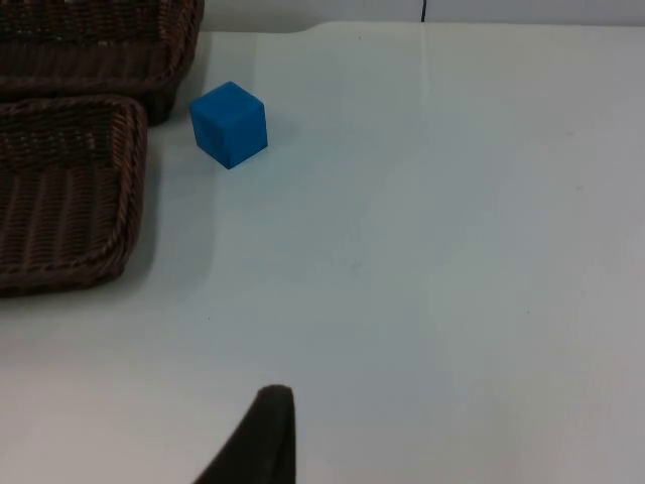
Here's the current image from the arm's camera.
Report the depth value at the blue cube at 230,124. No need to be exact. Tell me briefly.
The range from the camera to the blue cube at 230,124 is 21in.
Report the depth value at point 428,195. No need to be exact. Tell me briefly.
The range from the camera to point 428,195 is 21in.
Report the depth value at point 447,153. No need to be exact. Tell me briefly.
The range from the camera to point 447,153 is 23in.
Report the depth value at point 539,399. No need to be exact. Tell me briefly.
The range from the camera to point 539,399 is 16in.
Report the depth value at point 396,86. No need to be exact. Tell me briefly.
The range from the camera to point 396,86 is 26in.
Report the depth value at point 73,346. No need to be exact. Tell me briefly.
The range from the camera to point 73,346 is 18in.
